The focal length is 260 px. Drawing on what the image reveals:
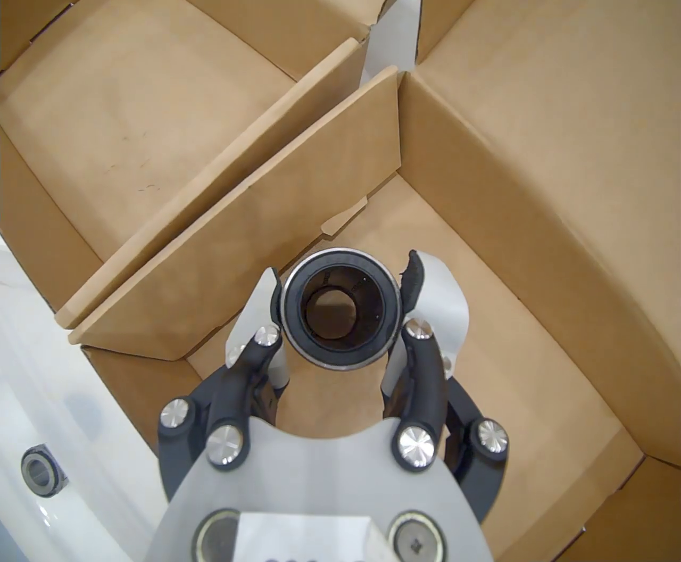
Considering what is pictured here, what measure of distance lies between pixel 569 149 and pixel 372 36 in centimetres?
10.9

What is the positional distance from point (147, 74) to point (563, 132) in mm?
286

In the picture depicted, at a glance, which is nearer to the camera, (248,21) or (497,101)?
(497,101)

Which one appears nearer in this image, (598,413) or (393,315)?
(393,315)

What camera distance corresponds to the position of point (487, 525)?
0.511 ft

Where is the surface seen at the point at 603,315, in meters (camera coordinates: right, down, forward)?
(0.139, 0.024, 0.121)

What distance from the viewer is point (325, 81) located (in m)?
0.125

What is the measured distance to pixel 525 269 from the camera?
0.146m

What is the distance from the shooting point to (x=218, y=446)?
0.183 ft

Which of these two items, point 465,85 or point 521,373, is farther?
point 521,373

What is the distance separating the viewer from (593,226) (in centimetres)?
10.4

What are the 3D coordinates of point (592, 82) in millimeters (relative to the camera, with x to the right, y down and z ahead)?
(105, -75, 90)

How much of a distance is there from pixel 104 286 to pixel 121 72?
8.07 inches

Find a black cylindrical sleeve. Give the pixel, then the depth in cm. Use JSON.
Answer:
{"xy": [340, 348], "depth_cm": 10.3}

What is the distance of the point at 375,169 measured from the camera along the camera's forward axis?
6.21 inches

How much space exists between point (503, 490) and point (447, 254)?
166mm

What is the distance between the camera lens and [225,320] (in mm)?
169

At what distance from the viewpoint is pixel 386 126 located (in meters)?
0.139
